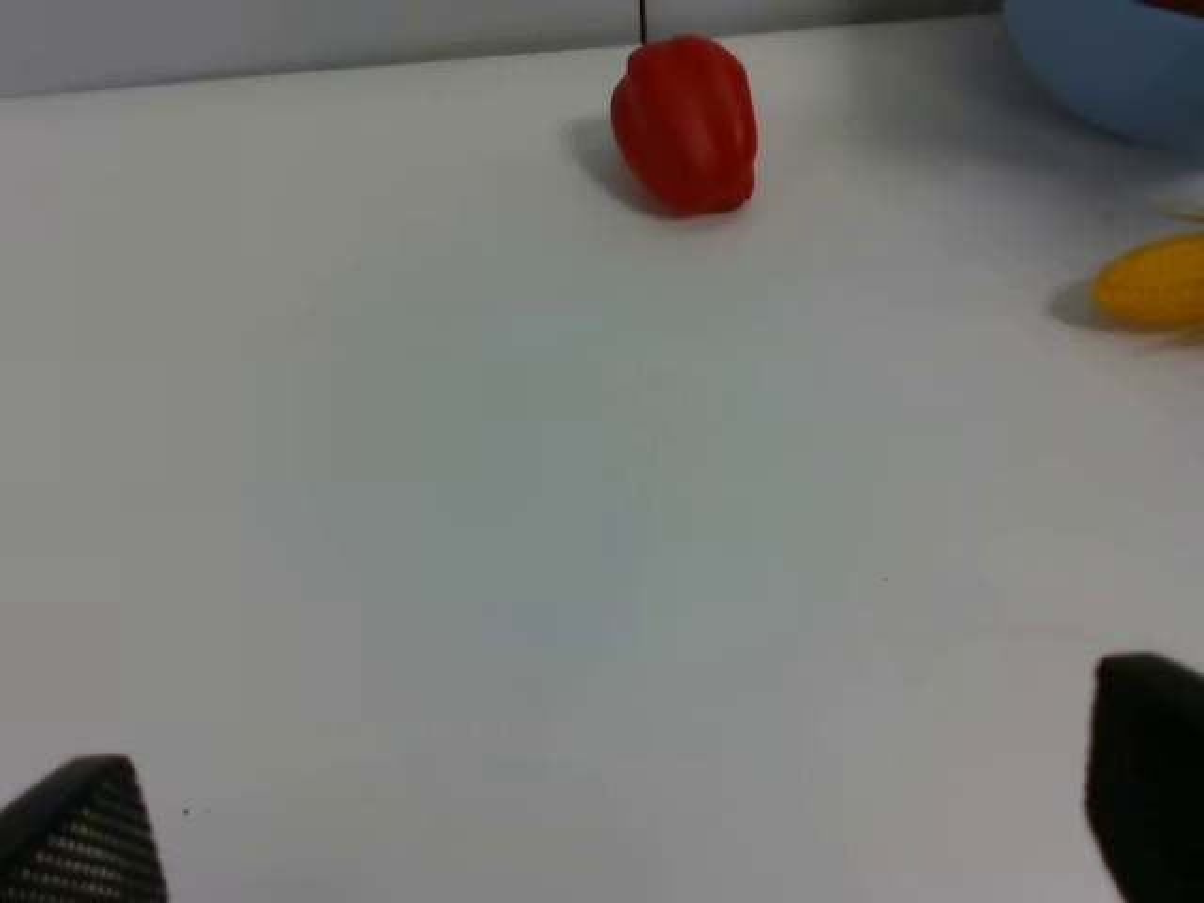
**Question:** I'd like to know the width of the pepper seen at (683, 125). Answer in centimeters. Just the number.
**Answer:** 6.8

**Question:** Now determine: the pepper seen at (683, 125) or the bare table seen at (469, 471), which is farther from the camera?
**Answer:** pepper

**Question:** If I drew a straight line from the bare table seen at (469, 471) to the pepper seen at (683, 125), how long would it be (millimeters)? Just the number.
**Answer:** 197

